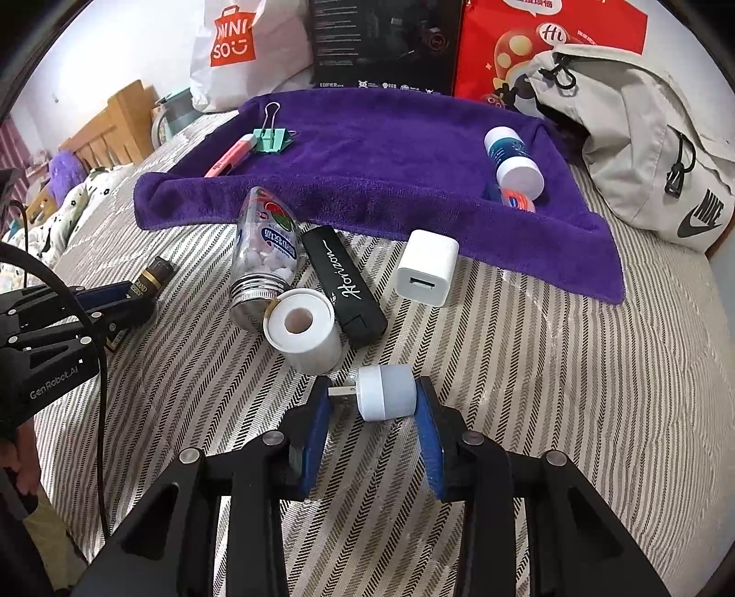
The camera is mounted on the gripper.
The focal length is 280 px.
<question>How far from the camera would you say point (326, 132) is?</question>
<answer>Approx. 24.5 centimeters</answer>
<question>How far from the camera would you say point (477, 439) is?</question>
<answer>Approx. 7.6 centimeters</answer>
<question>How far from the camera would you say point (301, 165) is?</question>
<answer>Approx. 21.3 centimeters</answer>
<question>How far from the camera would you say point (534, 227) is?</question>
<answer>Approx. 13.2 centimeters</answer>
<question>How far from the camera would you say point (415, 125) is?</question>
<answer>Approx. 25.2 centimeters</answer>
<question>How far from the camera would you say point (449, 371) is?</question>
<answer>Approx. 12.9 centimeters</answer>
